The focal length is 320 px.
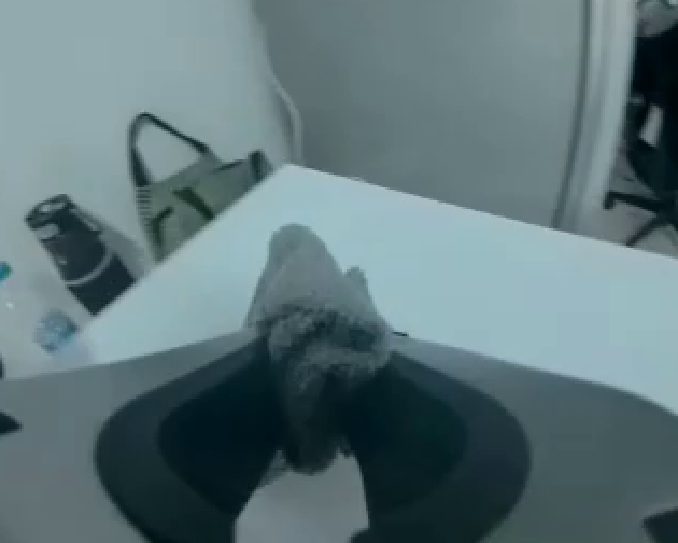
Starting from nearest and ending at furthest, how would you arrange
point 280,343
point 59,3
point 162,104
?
point 280,343 < point 59,3 < point 162,104

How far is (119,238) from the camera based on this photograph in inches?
18.72

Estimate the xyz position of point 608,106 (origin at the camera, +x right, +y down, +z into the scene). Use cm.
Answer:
(34.7, -17.9, 30.9)

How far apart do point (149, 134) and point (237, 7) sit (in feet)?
0.957

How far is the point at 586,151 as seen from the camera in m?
0.363

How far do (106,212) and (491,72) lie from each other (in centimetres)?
61.6

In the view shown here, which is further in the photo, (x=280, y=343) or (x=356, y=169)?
(x=356, y=169)

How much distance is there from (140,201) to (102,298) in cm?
16.9

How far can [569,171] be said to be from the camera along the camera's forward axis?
15.57 inches

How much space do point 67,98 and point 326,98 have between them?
16.02 inches

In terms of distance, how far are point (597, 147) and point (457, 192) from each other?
216 millimetres

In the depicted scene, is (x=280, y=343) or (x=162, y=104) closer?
(x=280, y=343)

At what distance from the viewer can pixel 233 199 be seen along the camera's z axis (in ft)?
1.450

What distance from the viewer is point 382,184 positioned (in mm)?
549

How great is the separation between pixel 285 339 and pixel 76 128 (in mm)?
498

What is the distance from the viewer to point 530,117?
0.371 m

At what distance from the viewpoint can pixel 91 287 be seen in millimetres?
403

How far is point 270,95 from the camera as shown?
582mm

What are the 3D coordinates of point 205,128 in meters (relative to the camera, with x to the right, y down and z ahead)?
(-0.243, -0.248, 0.513)

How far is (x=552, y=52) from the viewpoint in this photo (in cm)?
30.2

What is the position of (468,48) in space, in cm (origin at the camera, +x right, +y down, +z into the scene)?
(17.8, -27.9, 34.2)

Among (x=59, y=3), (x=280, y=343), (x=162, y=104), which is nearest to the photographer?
(x=280, y=343)
